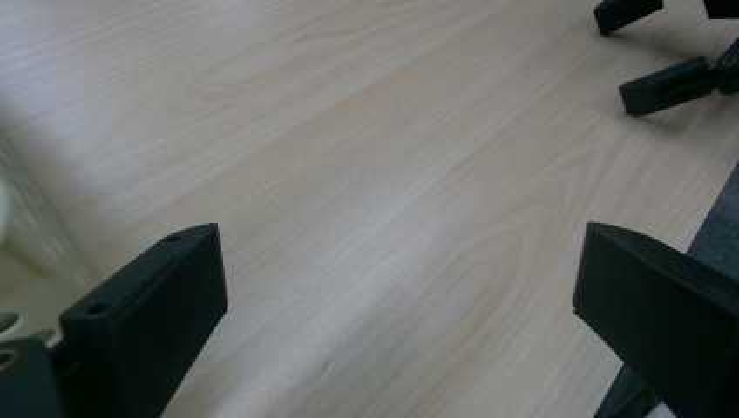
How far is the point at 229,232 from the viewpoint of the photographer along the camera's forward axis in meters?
0.174

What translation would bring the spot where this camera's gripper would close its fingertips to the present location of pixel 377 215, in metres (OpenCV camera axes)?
(-0.006, -0.005, 0.070)

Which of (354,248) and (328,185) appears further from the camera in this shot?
(328,185)

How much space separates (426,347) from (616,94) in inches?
8.55

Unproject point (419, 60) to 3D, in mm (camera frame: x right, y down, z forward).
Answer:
(34, -103, 259)

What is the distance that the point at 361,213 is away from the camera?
18.4cm

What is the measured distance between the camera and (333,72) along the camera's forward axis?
0.247 metres

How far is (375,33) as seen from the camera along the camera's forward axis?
0.904 ft

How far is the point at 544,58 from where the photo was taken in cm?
26.9

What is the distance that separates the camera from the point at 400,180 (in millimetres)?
197

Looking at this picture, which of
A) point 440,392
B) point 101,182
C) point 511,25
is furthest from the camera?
point 511,25

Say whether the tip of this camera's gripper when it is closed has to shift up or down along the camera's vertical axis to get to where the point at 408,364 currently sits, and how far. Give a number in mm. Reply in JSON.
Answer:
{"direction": "down", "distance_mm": 52}

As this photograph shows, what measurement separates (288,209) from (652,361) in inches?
5.84

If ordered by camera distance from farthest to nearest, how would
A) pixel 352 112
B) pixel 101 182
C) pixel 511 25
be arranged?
pixel 511 25, pixel 352 112, pixel 101 182

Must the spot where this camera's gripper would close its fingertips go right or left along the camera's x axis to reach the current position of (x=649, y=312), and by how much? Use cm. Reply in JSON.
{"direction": "right", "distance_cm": 4.2}

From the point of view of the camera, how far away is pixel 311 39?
0.267 meters

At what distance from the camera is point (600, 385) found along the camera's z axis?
0.470 feet

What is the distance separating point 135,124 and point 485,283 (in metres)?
0.204

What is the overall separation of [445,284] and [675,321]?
103 mm

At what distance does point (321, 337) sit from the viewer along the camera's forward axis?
0.149 meters

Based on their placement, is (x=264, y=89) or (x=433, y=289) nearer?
(x=433, y=289)

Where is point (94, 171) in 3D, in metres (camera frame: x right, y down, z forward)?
(-0.139, -0.019, 0.190)

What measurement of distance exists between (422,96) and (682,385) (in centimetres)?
20.1

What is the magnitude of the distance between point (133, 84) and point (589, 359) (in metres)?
0.282

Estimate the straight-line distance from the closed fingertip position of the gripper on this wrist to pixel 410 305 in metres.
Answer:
0.056

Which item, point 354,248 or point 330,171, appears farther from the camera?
point 330,171

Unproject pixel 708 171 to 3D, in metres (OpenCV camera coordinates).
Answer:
(0.191, -0.021, 0.212)
